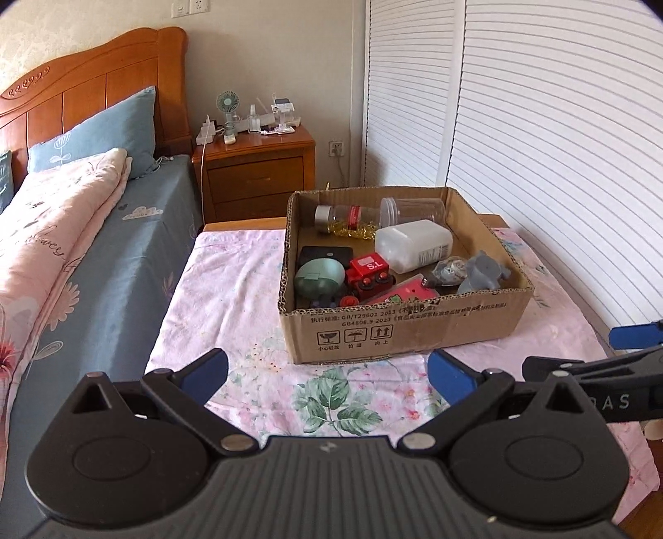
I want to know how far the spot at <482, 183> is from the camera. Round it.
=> 68 centimetres
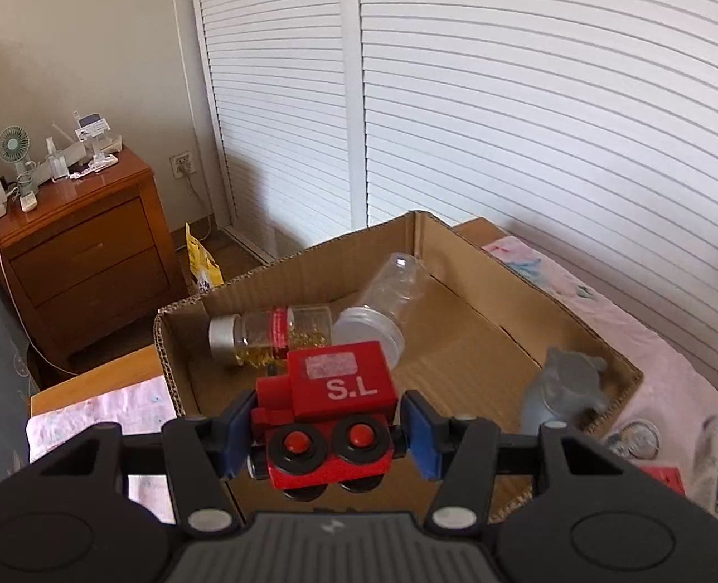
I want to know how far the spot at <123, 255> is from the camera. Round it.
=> 94 centimetres
